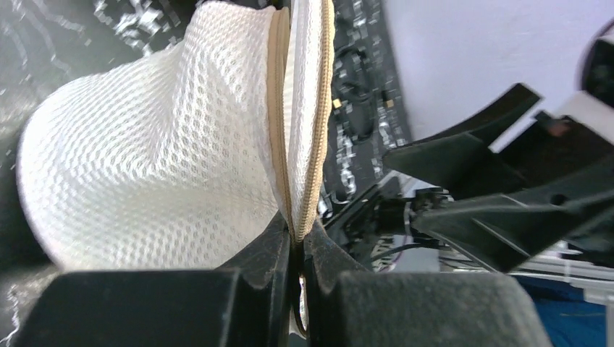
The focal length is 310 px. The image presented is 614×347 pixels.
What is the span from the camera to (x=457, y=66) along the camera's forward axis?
0.615 meters

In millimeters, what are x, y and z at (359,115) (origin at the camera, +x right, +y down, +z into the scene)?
(94, -99, 505)

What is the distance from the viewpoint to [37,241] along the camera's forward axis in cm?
20.1

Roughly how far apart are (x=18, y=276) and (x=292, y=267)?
20.4 cm

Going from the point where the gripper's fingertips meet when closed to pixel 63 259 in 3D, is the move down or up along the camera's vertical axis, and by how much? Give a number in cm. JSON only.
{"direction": "down", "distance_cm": 3.3}

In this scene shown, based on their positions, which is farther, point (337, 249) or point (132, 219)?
point (132, 219)

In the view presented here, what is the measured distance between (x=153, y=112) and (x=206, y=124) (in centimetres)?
4.0

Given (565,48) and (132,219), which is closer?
(132,219)

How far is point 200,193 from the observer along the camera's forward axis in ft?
0.521

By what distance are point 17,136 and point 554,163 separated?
1.168ft

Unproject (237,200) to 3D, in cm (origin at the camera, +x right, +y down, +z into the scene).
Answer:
(-3.2, 1.2, 15.6)

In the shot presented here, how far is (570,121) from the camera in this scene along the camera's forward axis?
216mm

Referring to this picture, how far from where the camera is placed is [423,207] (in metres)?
0.453

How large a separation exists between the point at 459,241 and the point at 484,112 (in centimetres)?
11.2

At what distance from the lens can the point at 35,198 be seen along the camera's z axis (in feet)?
0.575

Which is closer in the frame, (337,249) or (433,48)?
(337,249)

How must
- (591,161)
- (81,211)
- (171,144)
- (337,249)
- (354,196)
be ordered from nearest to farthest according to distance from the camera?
(337,249), (171,144), (81,211), (591,161), (354,196)

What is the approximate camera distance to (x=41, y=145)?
0.175m

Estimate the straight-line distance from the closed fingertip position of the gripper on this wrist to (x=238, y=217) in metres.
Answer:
0.029

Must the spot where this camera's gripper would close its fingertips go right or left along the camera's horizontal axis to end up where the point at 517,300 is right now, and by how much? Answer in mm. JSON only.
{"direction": "right", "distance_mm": 24}

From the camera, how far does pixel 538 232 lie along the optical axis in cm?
19.6

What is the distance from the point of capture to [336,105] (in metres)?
0.442

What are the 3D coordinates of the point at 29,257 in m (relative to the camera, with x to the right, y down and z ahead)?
(-0.174, 0.052, 0.197)

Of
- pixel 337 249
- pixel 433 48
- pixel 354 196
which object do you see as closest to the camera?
pixel 337 249

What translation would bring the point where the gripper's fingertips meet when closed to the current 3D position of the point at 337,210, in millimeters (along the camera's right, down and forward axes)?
(54, 31, 307)

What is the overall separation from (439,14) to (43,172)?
0.671 m

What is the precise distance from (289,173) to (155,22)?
0.243m
